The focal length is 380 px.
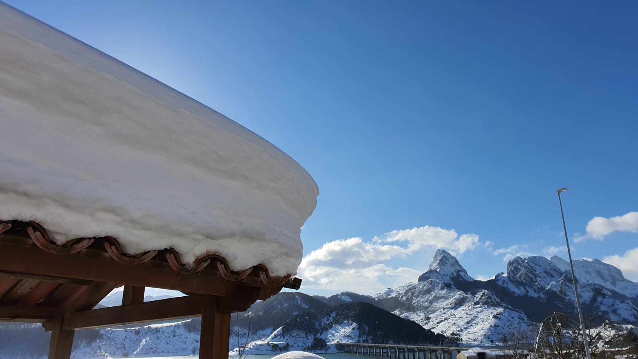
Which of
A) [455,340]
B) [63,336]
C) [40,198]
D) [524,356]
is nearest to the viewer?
[40,198]

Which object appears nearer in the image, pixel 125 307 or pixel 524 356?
pixel 125 307

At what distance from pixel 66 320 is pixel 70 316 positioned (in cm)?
9

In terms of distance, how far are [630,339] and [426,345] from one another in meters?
33.3

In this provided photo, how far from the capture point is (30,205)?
1411 millimetres

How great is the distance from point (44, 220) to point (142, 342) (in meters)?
67.5

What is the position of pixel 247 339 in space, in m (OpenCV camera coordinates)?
(-1.12, 2.50, 5.96)

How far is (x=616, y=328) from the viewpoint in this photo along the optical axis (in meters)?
19.5

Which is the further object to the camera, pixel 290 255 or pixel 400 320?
pixel 400 320

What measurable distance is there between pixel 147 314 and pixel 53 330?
1792mm

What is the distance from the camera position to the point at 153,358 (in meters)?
13.1

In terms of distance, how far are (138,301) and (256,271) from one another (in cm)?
167

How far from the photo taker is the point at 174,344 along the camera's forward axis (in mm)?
61750

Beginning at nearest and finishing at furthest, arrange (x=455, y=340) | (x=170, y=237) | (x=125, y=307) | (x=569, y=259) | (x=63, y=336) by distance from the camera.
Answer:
(x=170, y=237) < (x=125, y=307) < (x=63, y=336) < (x=569, y=259) < (x=455, y=340)

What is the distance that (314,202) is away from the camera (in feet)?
10.7

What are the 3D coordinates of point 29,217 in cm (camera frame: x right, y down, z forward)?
(-105, 14, 139)

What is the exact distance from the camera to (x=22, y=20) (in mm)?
1838

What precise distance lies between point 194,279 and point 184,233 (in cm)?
51

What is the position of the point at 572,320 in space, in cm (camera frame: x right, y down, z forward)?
(981, 546, 1474)

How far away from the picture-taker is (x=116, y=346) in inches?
1986

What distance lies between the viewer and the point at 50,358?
12.9 feet

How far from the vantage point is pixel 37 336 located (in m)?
24.7

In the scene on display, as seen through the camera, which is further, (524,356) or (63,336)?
(524,356)
